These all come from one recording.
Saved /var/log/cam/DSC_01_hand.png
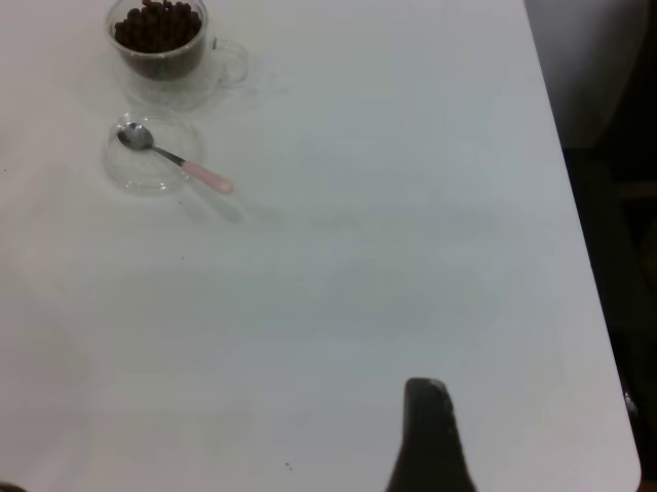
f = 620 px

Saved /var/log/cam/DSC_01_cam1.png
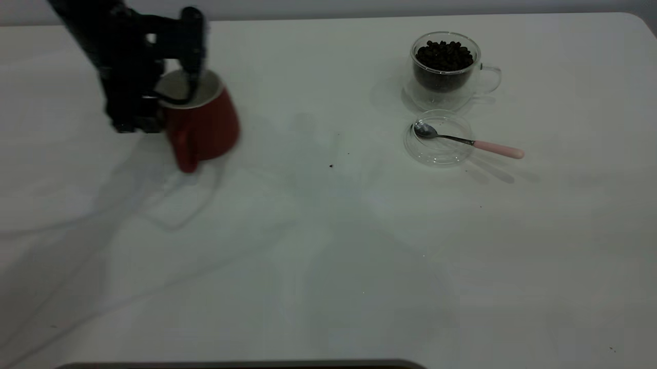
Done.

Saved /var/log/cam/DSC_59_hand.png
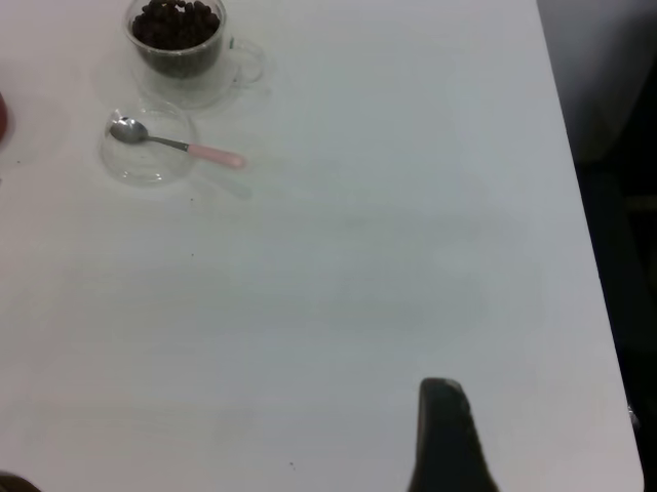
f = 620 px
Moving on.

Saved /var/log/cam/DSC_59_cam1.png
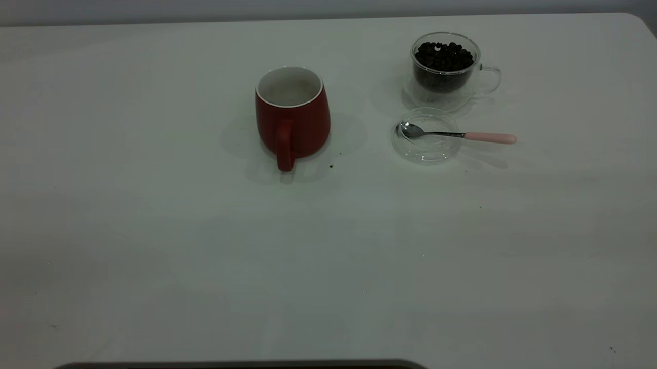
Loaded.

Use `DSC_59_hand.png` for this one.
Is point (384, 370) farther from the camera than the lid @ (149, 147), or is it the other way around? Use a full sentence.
Between point (384, 370) and the lid @ (149, 147), the more distant from the lens is the lid @ (149, 147).
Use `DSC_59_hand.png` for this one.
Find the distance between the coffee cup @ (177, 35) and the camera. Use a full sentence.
Relative to the camera, the coffee cup @ (177, 35) sits at a depth of 53.8 cm.
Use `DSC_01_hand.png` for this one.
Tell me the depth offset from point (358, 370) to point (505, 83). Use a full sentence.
The depth gap between point (358, 370) and the farther point (505, 83) is 14.1 cm.
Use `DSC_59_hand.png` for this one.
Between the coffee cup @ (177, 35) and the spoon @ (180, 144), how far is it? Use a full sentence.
The straight-line distance between the spoon @ (180, 144) and the coffee cup @ (177, 35) is 9.2 cm.
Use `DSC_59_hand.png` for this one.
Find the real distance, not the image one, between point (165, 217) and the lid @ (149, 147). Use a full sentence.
The Euclidean distance from point (165, 217) to the lid @ (149, 147) measures 7.4 cm.
